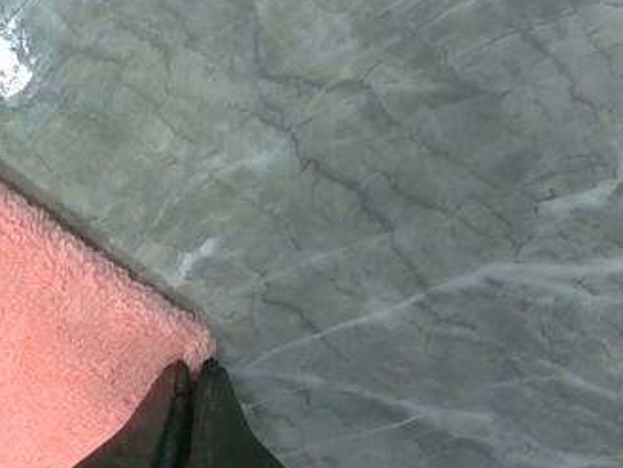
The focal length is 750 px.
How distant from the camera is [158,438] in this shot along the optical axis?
0.097 metres

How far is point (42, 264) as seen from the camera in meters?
0.136

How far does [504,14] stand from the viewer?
0.413ft

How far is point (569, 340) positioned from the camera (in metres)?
0.148

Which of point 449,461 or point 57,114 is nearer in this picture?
point 57,114

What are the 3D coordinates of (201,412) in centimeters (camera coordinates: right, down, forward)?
(-1.7, 2.7, 11.1)

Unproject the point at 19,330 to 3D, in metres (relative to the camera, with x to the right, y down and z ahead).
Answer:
(-0.058, 0.019, 0.141)

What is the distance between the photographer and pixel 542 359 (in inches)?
5.87

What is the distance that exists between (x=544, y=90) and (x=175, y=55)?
0.062 m

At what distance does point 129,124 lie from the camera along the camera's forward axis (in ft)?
0.424

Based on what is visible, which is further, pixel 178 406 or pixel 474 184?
pixel 474 184

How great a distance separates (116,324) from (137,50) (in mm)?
52

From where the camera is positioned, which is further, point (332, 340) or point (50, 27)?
point (332, 340)

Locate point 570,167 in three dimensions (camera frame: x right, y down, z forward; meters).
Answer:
(0.044, -0.011, 0.136)

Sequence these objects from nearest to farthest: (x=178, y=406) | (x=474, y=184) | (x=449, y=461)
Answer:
(x=178, y=406)
(x=474, y=184)
(x=449, y=461)

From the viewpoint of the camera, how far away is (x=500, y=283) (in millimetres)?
143

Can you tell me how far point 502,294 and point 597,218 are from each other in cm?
2.1

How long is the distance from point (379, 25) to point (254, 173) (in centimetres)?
3.2

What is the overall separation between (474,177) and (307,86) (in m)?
0.033

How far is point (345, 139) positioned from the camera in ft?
0.433

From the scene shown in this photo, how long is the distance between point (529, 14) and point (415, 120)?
0.024 meters

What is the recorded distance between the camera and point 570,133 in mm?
133

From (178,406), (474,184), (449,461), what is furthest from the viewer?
(449,461)
